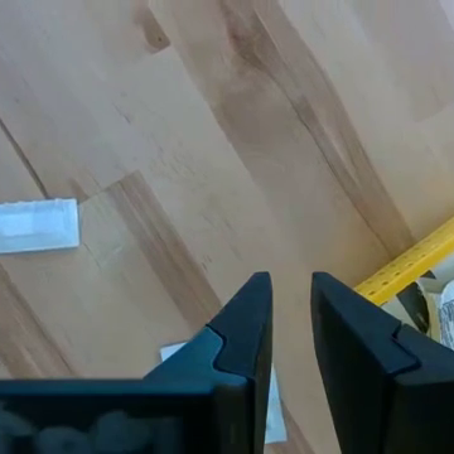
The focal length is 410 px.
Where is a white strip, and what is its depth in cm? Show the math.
Pixel: (24, 226)
Opposite edges: (6, 204), (9, 252)
Apparent size = √((9 - 6)² + (252 - 204)²) = 48 px
Real size ≈ 2.2 cm
Depth = focal length × real size / apparent size = 410 × 2.2 / 48 = 18.8 cm
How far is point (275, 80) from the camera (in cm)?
20.2
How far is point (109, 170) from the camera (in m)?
0.192
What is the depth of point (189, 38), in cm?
19.7
